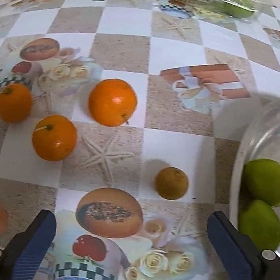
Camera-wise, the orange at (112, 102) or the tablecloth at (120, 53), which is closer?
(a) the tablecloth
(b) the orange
b

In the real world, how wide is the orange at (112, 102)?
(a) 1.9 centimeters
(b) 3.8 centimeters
b

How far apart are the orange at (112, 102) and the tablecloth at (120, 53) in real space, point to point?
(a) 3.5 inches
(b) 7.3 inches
a

